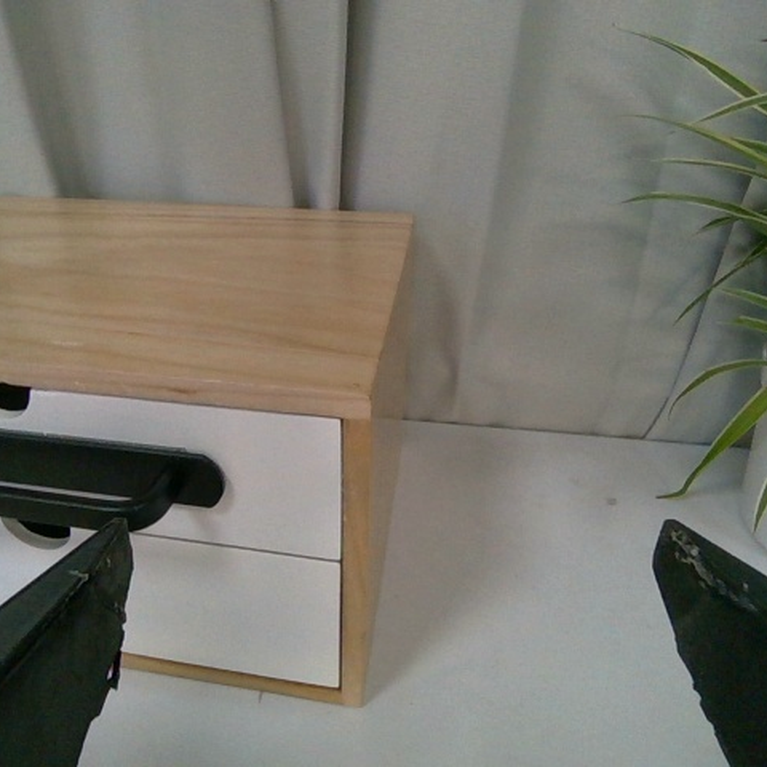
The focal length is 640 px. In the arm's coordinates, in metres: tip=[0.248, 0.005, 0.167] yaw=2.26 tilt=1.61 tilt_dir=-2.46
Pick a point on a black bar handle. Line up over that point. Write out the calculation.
Black bar handle: at (10, 467)
Where the gripper would land: (371, 757)
Offset right in the image ≈ -0.155 m
Offset up in the image ≈ 0.163 m
Image right, in the arm's axes = (cos(yaw), sin(yaw)) = (cos(2.26), sin(2.26)) = (-0.636, 0.772)
Image up, in the arm's axes = (-sin(yaw), cos(yaw)) = (-0.772, -0.636)
Move = offset right × image right + offset up × image up = -0.155 × (-0.636, 0.772) + 0.163 × (-0.772, -0.636) = (-0.027, -0.223) m
New position = tip + move = (0.248, 0.005) + (-0.027, -0.223) = (0.221, -0.218) m
Length of the move = √((-0.027)² + (-0.223)²) = 0.225 m
Already lined up (within 0.02 m)? 0.225 ≥ 0.02, so no
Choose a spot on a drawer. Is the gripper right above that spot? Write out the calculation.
Drawer: at (272, 464)
Where the gripper would land: (371, 757)
Offset right in the image ≈ -0.034 m
Offset up in the image ≈ 0.151 m
Image right, in the arm's axes = (cos(yaw), sin(yaw)) = (cos(2.26), sin(2.26)) = (-0.636, 0.772)
Image up, in the arm's axes = (-sin(yaw), cos(yaw)) = (-0.772, -0.636)
Move = offset right × image right + offset up × image up = -0.034 × (-0.636, 0.772) + 0.151 × (-0.772, -0.636) = (-0.095, -0.122) m
New position = tip + move = (0.248, 0.005) + (-0.095, -0.122) = (0.153, -0.117) m
Length of the move = √((-0.095)² + (-0.122)²) = 0.155 m
Lined up (within 0.02 m)? 0.155 ≥ 0.02, so no
